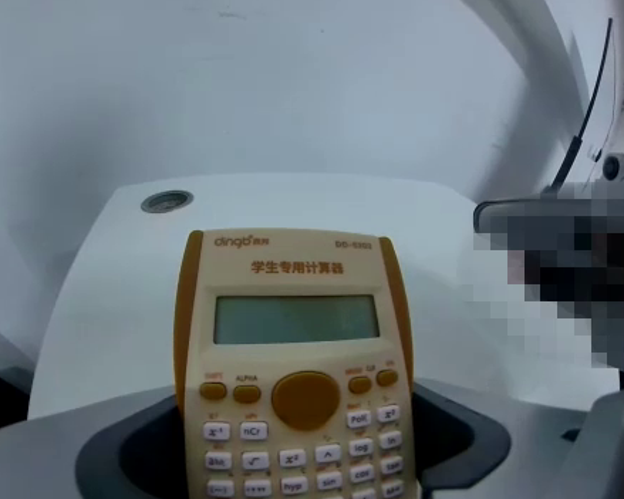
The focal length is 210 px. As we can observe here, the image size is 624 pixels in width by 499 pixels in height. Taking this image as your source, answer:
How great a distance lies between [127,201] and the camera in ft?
0.844

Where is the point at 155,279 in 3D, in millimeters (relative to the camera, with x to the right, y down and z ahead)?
(-143, 25, 168)

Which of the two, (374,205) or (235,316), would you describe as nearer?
(235,316)

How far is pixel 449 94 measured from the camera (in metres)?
0.534

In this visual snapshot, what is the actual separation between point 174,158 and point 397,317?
49.2 centimetres

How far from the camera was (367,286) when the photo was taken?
72mm

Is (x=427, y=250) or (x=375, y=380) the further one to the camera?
(x=427, y=250)

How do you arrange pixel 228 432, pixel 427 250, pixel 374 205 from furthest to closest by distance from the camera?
pixel 374 205, pixel 427 250, pixel 228 432

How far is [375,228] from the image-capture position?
0.312 m

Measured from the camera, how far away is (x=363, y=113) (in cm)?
49.2

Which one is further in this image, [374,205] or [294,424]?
[374,205]

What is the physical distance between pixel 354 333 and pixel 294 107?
0.496 m

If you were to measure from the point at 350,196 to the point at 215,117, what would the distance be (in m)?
0.309

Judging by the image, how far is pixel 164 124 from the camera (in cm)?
33.5

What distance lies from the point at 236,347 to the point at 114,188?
516 millimetres

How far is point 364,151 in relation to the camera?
1.858 ft

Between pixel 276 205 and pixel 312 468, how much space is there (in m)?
0.293

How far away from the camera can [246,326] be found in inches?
2.49

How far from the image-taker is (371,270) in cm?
7.4

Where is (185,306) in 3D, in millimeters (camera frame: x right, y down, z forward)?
(-44, 19, 65)

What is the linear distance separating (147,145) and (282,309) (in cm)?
47.6

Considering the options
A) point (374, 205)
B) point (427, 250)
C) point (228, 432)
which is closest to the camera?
point (228, 432)

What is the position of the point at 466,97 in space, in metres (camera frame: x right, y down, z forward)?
(0.515, -0.518, 0.559)
